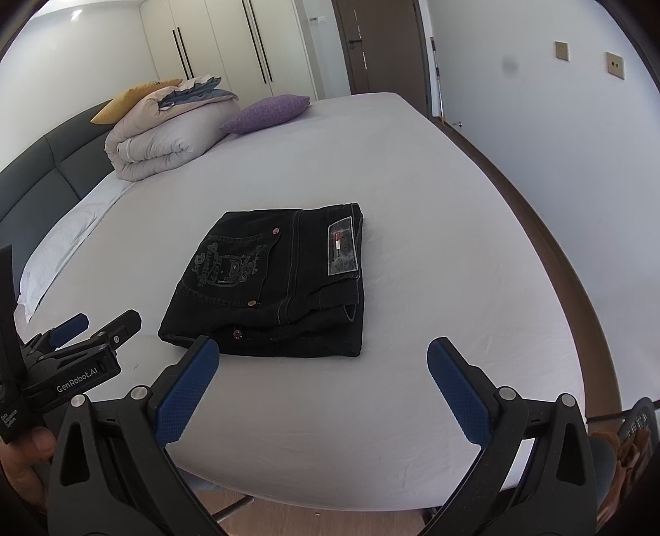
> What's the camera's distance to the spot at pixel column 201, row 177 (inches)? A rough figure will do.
30
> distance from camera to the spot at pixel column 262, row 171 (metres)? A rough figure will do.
0.65
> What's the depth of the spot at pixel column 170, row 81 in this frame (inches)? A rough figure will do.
36
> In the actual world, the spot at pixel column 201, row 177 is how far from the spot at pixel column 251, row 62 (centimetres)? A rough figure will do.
222
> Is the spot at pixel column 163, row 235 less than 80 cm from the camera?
yes
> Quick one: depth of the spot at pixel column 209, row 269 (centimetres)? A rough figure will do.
34
